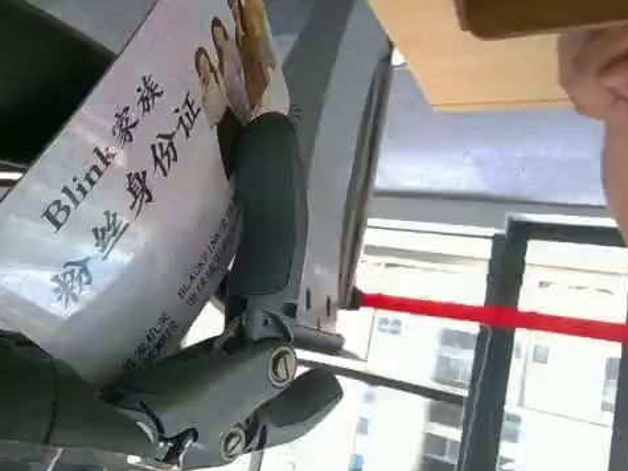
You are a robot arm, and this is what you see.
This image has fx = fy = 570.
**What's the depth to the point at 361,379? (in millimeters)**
3797

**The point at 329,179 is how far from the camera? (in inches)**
55.2

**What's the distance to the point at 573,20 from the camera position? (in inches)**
8.9

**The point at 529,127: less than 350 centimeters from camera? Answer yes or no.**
yes

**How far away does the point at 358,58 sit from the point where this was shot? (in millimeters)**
1460

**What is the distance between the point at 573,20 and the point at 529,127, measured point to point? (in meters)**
2.378

